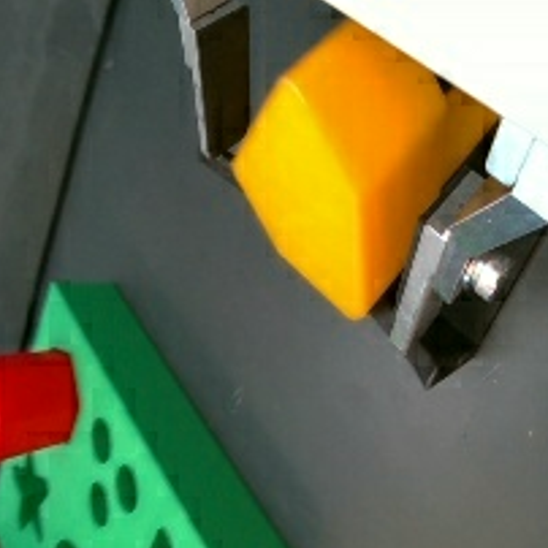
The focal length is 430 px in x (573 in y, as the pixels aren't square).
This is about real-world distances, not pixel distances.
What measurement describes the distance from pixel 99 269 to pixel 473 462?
29.8 cm

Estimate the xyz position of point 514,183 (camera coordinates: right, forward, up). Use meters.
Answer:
(0.054, 0.095, 0.015)

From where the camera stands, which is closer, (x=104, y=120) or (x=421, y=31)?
(x=421, y=31)

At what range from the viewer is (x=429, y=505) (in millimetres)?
200

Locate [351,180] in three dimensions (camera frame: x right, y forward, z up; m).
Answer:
(0.021, 0.114, 0.019)

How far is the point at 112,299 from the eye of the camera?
0.327m

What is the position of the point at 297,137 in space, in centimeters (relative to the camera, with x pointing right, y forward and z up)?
(0.6, 11.9, 2.8)

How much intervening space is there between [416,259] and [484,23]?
0.180 feet

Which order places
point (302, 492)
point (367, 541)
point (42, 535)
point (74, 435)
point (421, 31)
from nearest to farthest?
point (421, 31) → point (367, 541) → point (302, 492) → point (74, 435) → point (42, 535)

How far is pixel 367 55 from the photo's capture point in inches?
4.72

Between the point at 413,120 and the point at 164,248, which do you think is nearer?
the point at 413,120

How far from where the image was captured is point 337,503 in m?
0.227

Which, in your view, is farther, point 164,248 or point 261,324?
point 164,248

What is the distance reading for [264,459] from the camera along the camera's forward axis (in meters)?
0.256

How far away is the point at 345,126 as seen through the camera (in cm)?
11.5

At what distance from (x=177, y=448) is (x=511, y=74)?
0.235 meters

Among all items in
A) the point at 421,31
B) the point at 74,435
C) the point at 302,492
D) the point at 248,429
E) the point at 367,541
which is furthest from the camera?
the point at 74,435

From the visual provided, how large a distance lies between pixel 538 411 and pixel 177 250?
22.8 cm

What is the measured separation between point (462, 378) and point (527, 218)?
0.375ft

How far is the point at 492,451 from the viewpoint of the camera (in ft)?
0.607

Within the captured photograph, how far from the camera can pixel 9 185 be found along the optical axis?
1.223 feet

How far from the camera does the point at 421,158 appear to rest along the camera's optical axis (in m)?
0.126

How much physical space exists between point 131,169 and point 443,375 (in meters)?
0.273
